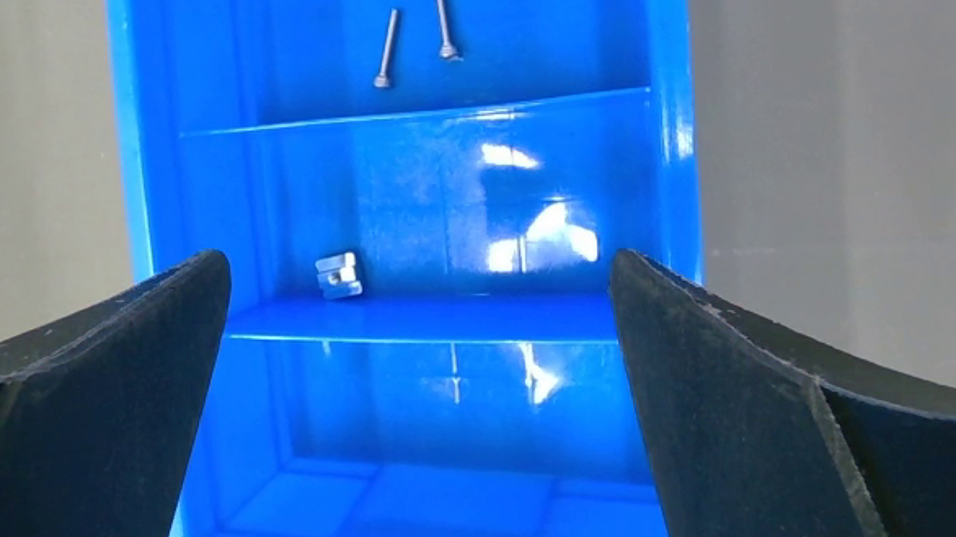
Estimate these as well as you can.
Which one's closer to my fingers, the blue tray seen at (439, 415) or the short screw seen at (380, 80)?
That's the short screw.
